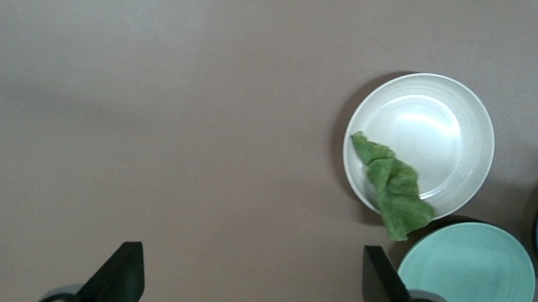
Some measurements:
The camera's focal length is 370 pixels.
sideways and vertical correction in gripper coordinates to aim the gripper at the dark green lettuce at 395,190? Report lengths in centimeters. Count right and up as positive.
[16.4, -5.6]

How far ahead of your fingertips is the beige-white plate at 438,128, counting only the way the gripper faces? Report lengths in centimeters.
33.7

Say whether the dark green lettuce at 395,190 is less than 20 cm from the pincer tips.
No.

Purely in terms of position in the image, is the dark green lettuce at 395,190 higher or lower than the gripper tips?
Higher.

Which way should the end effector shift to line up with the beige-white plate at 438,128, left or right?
right

